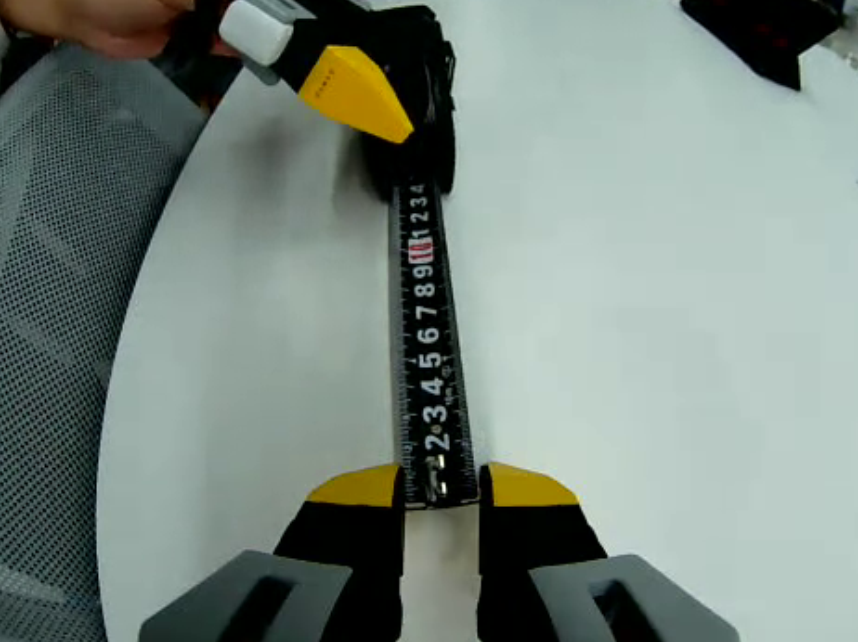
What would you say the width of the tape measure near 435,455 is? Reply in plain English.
Around 0.9 in across.
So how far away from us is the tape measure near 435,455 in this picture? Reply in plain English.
Close to 4.4 in.
